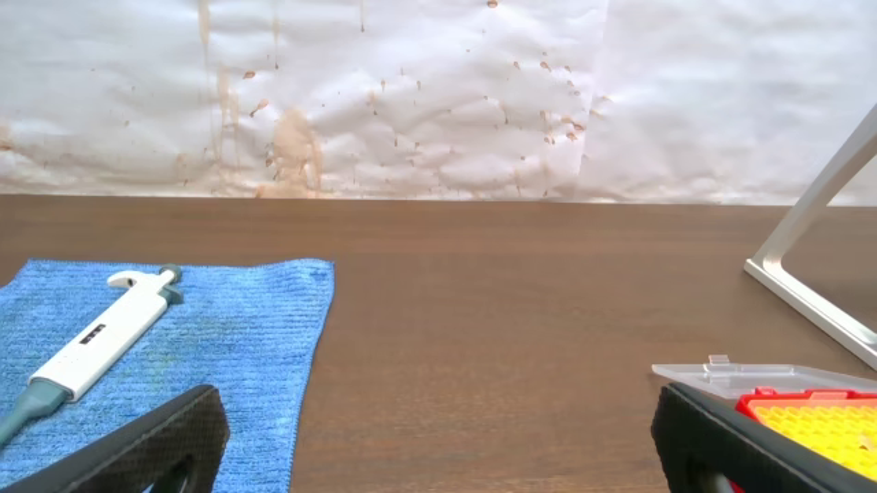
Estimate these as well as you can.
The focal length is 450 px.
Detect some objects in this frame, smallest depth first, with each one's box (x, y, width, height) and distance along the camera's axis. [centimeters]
1. yellow pipette tip box: [736, 389, 141, 92]; 24.4 cm
2. white pipette: [0, 264, 182, 182]; 30.3 cm
3. blue towel: [0, 259, 334, 234]; 36.3 cm
4. white metal stand: [744, 105, 133, 265]; 39.9 cm

